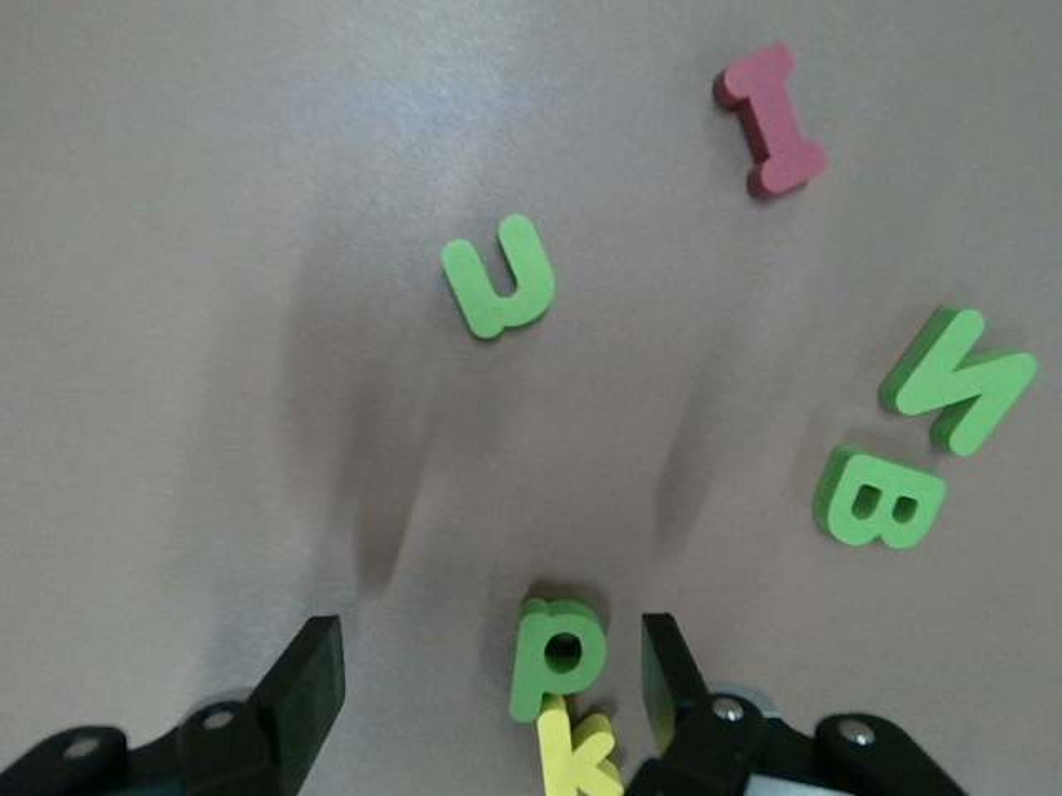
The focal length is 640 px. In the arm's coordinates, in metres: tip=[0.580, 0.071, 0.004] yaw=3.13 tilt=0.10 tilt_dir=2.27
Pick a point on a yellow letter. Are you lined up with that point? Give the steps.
Yellow letter: at (574, 757)
Spot straight below the gripper: (491, 612)
Gap right in the image: about 0.021 m
Gap up in the image: about -0.042 m
Image right, in the arm's axes = (cos(yaw), sin(yaw)) = (cos(3.13), sin(3.13)) = (-1.000, 0.012)
Image up, in the arm's axes = (-sin(yaw), cos(yaw)) = (-0.012, -1.000)
Move = gap right * image right + gap up * image up = 0.021 * (-1.000, 0.012) + (-0.042) * (-0.012, -1.000) = (-0.020, 0.042) m
Target = tip + move = (0.580, 0.071) + (-0.020, 0.042) = (0.560, 0.113) m
Length of the move = sqrt((-0.020)^2 + 0.042^2) = 0.047 m
Lined up (within 0.02 m)? 0.047 >= 0.02, so no
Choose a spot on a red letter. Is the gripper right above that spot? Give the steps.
Red letter: at (770, 121)
Spot straight below the gripper: (491, 612)
Gap right in the image: about 0.069 m
Gap up in the image: about 0.124 m
Image right, in the arm's axes = (cos(yaw), sin(yaw)) = (cos(3.13), sin(3.13)) = (-1.000, 0.012)
Image up, in the arm's axes = (-sin(yaw), cos(yaw)) = (-0.012, -1.000)
Move = gap right * image right + gap up * image up = 0.069 * (-1.000, 0.012) + 0.124 * (-0.012, -1.000) = (-0.070, -0.123) m
Target = tip + move = (0.580, 0.071) + (-0.070, -0.123) = (0.510, -0.052) m
Length of the move = sqrt((-0.070)^2 + (-0.123)^2) = 0.142 m
Lined up (within 0.02 m)? 0.142 >= 0.02, so no
